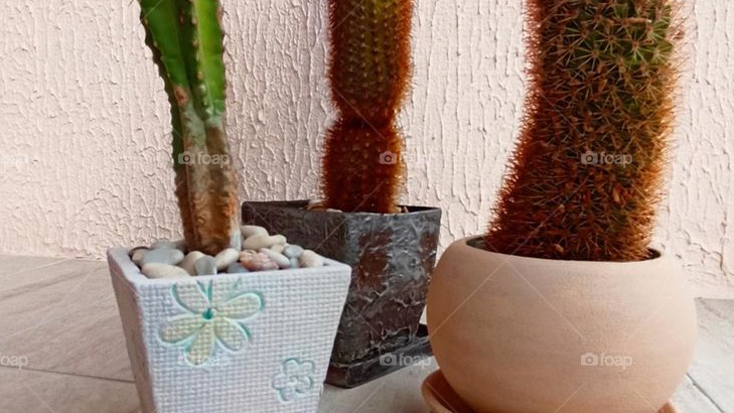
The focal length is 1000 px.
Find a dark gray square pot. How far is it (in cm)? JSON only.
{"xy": [372, 282], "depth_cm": 57.2}
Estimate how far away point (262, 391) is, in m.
0.424
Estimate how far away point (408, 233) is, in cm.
58.3
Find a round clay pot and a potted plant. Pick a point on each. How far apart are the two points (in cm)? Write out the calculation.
Round clay pot: at (562, 338), depth ≈ 41.5 cm
Potted plant: at (192, 287), depth ≈ 40.3 cm
Gap in the image plane ≈ 15.4 cm
Depth gap = 41.5 − 40.3 = 1.2 cm
Straight-line distance = √(gap in the image plane² + depth gap²) = √(15.4² + 1.2²) = 15.4 cm
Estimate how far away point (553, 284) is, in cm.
41.9
